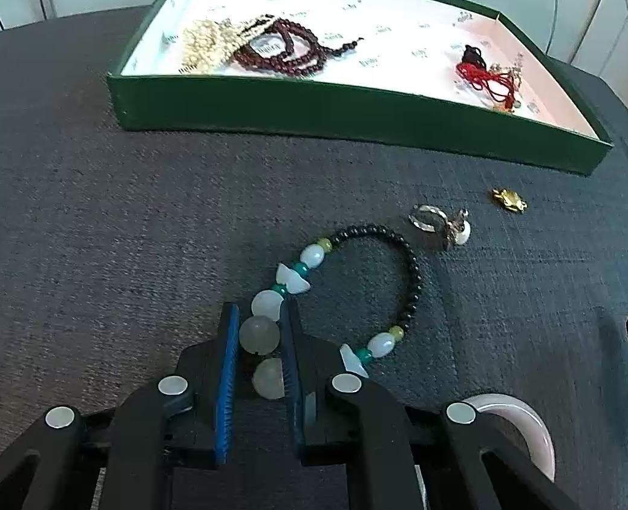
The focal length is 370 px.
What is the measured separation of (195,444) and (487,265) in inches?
5.93

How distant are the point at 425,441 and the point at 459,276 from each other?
0.103 m

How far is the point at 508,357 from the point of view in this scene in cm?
14.2

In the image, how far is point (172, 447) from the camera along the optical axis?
6.2 cm

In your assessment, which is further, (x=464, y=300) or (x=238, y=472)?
(x=464, y=300)

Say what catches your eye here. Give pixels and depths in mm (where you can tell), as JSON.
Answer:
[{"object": "dark red bead necklace", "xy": [287, 49]}, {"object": "green tray", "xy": [316, 113], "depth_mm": 175}, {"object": "pearl strand", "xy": [205, 43]}]

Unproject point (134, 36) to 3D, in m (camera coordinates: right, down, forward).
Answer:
(-0.100, -0.125, 0.167)

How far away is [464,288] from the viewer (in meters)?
0.156

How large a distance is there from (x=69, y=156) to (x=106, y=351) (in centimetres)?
11.0

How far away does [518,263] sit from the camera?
0.170 meters

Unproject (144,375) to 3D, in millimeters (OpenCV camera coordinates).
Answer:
(-57, 43, 115)

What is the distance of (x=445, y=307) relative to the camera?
0.150 meters

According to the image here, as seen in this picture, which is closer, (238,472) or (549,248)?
(238,472)

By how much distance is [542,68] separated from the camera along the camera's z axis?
0.261 metres

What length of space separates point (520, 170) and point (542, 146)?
0.023 meters

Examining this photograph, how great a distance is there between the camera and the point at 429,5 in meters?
0.299

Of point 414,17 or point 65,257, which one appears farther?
point 414,17

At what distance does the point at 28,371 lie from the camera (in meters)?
0.103
